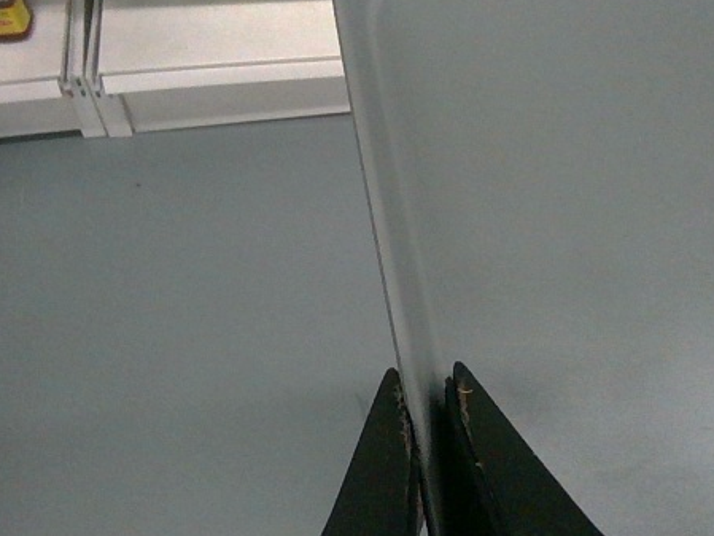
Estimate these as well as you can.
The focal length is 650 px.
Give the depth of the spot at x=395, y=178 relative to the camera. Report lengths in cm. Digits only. 11.9
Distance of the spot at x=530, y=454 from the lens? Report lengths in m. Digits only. 0.077
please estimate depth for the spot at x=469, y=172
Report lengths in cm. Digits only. 12.3
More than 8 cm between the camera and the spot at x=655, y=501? yep
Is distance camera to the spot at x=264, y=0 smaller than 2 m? yep
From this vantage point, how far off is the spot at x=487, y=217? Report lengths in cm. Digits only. 11.7
